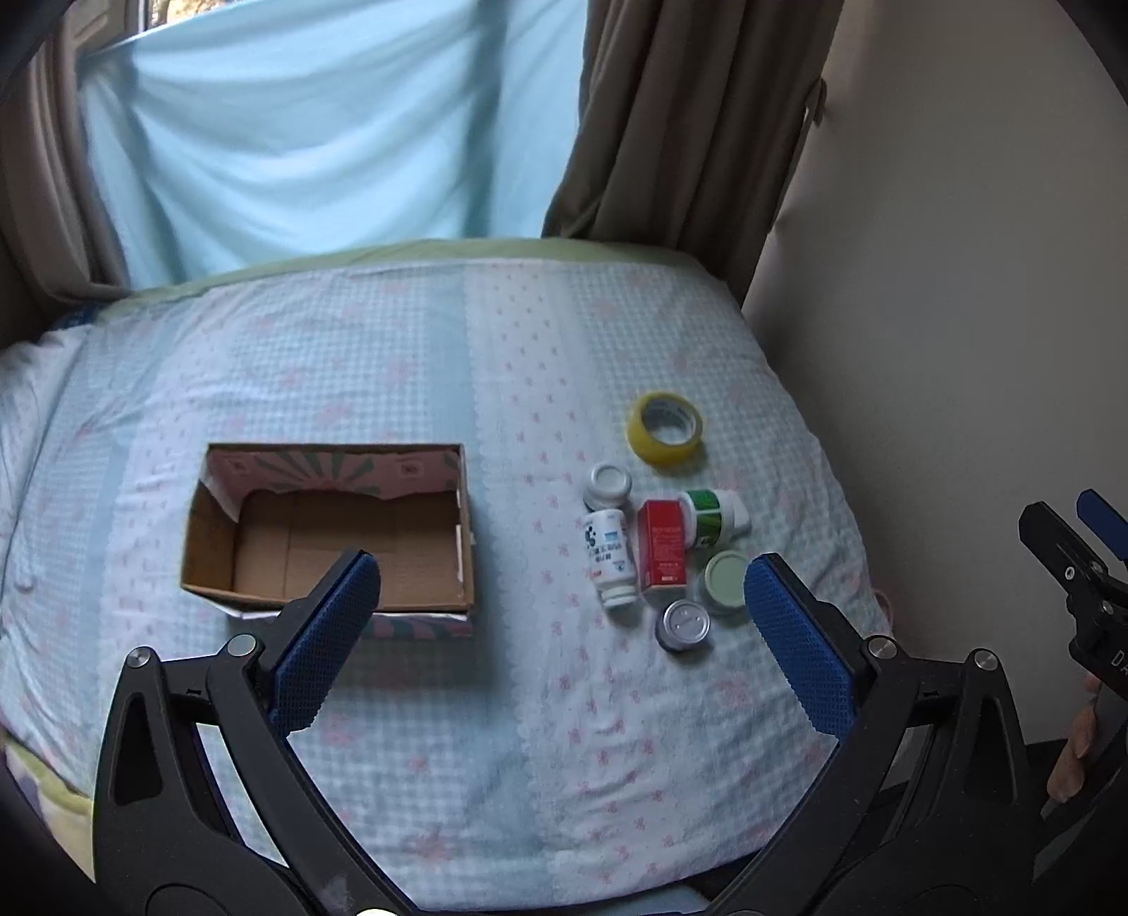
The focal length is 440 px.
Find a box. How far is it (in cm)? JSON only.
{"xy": [660, 516], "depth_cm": 47.1}
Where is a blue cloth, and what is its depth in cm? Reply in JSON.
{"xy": [256, 132], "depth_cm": 60.1}
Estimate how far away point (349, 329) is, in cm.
61.4
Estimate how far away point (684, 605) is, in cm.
41.9
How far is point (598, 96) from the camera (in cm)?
58.8
